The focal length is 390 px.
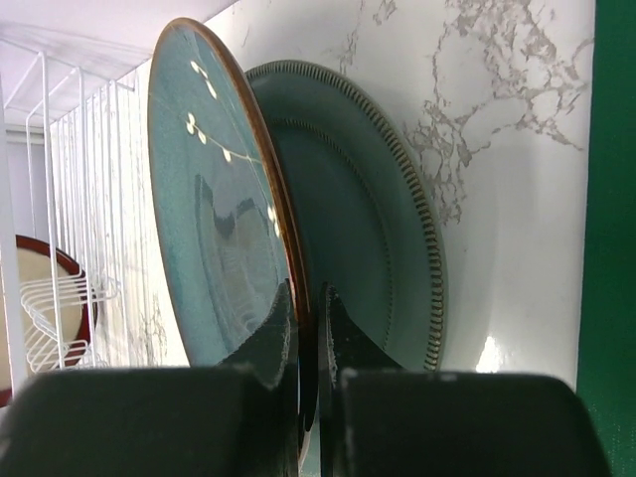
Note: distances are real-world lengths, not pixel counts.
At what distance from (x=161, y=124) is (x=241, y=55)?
0.070 metres

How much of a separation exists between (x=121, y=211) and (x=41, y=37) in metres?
0.183

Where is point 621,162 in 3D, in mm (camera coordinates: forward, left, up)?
(111, -88, 22)

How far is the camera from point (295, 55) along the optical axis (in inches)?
8.36

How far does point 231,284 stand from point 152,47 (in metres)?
0.234

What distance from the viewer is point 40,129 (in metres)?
0.681

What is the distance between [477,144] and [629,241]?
0.058 meters

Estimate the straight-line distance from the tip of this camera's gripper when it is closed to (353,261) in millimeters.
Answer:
37

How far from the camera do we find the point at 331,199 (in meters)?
0.187

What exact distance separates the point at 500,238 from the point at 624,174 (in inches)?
1.66

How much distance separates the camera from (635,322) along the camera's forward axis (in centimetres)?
11.1

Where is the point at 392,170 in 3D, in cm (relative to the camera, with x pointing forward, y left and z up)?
(14.9, -2.9, 2.6)

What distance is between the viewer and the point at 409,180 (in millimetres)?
142

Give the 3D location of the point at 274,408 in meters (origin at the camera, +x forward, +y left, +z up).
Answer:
(0.048, 0.005, -0.021)

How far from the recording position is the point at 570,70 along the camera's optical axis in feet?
0.401

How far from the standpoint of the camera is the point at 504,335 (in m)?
0.143

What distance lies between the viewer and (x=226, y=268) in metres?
0.216

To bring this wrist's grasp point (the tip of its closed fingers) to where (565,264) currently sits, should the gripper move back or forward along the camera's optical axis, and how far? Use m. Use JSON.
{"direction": "back", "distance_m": 0.022}

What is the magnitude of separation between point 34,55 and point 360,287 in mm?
360

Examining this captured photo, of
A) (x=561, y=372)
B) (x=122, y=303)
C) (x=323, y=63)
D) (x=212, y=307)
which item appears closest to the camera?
(x=561, y=372)

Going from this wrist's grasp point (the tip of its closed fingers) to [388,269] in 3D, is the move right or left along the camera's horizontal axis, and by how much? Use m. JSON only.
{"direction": "right", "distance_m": 0.032}

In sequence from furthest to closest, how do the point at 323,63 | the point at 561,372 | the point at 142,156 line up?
the point at 142,156 > the point at 323,63 > the point at 561,372

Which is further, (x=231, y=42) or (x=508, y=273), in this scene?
(x=231, y=42)

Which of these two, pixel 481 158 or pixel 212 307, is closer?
pixel 481 158

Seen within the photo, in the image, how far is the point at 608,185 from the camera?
0.376 feet

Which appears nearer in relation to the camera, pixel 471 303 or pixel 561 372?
pixel 561 372

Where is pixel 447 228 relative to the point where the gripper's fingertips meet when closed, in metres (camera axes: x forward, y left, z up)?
(0.007, -0.055, 0.025)
